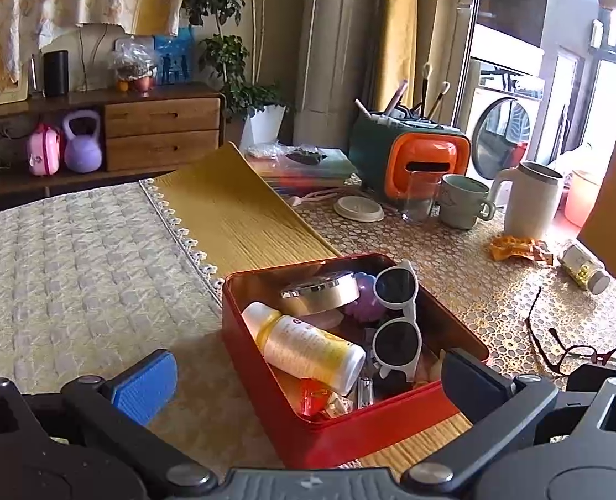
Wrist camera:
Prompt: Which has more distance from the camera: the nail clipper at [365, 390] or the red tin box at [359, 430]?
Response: the nail clipper

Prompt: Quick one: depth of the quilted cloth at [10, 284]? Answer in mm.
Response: 407 mm

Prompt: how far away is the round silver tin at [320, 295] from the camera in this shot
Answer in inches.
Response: 14.0 in

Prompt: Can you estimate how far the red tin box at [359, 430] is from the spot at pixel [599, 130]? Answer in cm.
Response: 303.9 cm

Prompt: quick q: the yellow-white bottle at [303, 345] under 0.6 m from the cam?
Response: yes

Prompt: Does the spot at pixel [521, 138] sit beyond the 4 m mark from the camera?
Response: no

